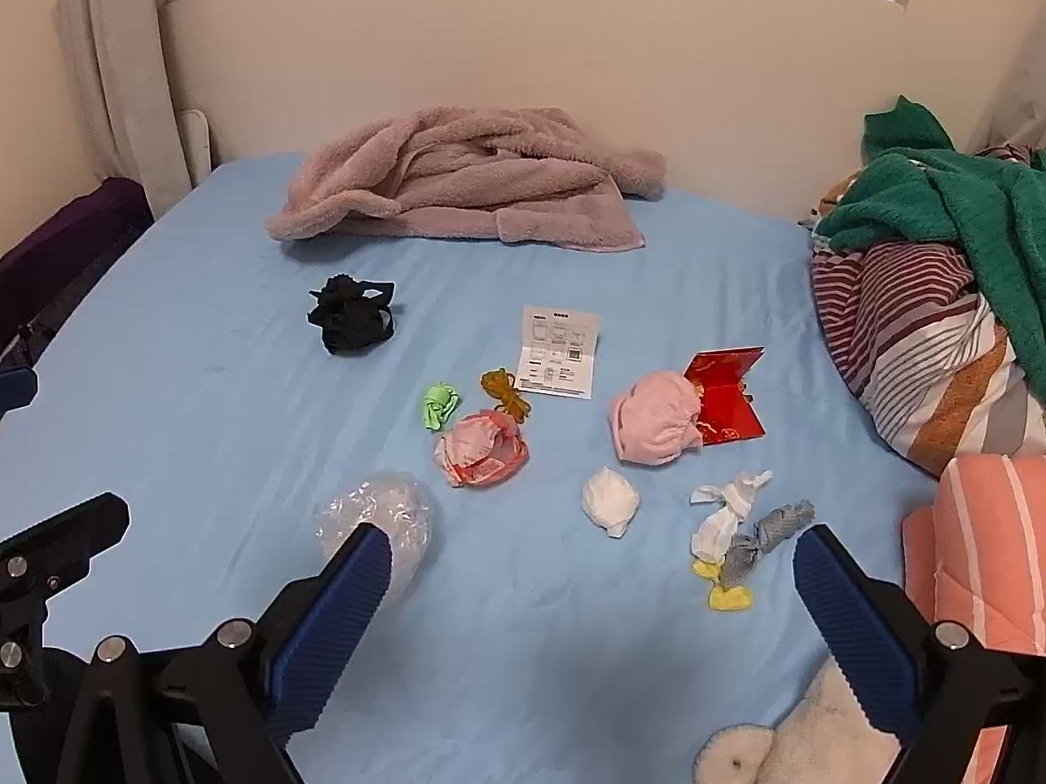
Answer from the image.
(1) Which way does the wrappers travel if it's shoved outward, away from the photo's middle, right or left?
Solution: right
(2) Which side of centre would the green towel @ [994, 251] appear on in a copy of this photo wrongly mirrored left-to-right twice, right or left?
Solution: right
